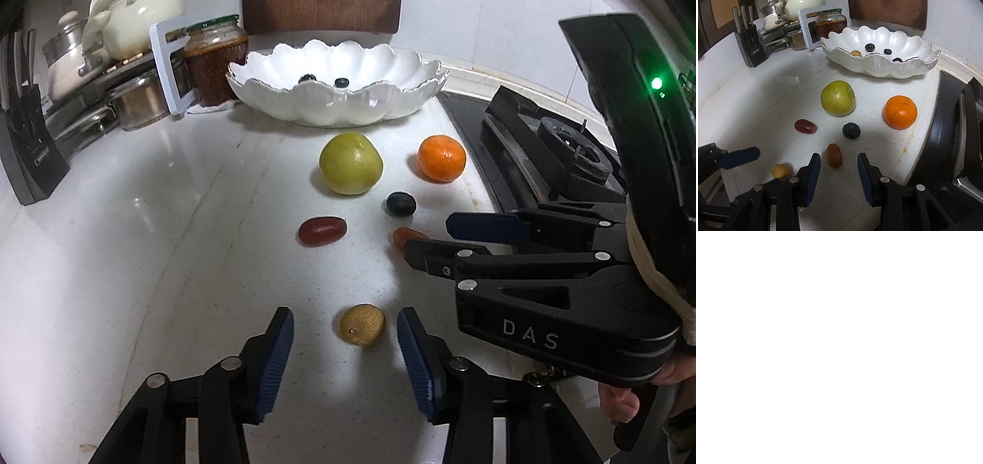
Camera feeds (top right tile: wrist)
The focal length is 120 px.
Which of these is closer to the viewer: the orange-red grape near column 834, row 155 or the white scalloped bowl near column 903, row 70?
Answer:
The orange-red grape, I think.
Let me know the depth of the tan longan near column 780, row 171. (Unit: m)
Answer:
Around 0.11 m.
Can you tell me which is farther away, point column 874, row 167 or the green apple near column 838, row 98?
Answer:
Farther: the green apple near column 838, row 98
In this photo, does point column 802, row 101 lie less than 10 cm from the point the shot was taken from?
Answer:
No.
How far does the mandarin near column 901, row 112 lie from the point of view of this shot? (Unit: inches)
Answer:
About 5 in.
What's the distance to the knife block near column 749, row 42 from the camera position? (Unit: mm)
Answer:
Roughly 368 mm.
